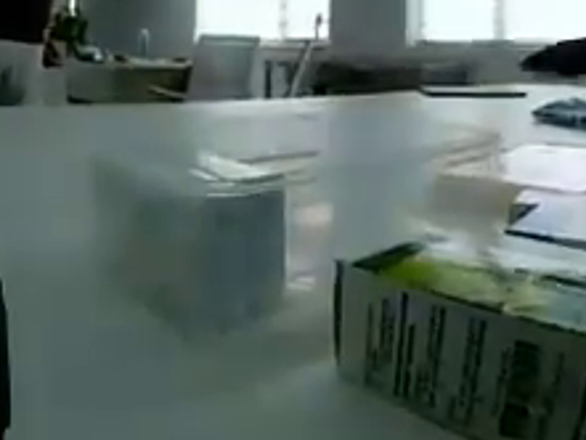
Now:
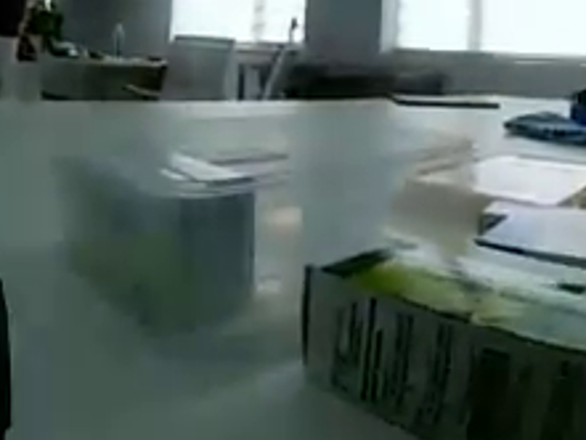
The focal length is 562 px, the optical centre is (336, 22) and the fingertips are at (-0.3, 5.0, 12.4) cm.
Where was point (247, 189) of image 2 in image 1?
[277, 186]
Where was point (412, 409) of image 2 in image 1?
[444, 403]
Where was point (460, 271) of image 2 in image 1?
[491, 262]
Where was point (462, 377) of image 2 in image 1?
[494, 369]
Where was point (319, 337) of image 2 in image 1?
[351, 334]
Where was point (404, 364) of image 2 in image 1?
[436, 358]
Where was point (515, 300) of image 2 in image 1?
[547, 289]
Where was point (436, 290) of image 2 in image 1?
[467, 281]
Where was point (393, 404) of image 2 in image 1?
[426, 398]
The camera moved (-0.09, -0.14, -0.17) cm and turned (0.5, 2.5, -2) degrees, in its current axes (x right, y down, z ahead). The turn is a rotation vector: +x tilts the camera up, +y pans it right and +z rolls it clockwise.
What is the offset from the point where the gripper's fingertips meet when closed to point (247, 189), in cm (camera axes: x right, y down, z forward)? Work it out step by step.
In image 1: (277, 186)
Lens distortion: small
Without the rotation = (277, 186) rotated by (-0.5, -2.5, 2) degrees = (246, 190)
Parallax in x = 246 - 247 = -1 px, too small to triangulate
Depth: about 24.7 cm
Right of the camera: about -4.0 cm
Down from the camera: about 7.7 cm
From the fingertips = (right, down, depth) - fingertips = (-4.0, 7.7, 24.7) - (-0.3, 5.0, 12.4) = (-3.7, 2.7, 12.3) cm
If I closed now, would that point be between the fingertips? no
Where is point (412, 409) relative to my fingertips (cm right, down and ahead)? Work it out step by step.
In image 1: (444, 403)
Lens distortion: too large to triangulate
Depth: about 15.3 cm
Right of the camera: about 2.5 cm
Down from the camera: about 12.9 cm
From the fingertips = (right, down, depth) - fingertips = (2.5, 12.9, 15.3) - (-0.3, 5.0, 12.4) = (2.8, 7.9, 2.9) cm
If I closed now, would that point be between the fingertips? no
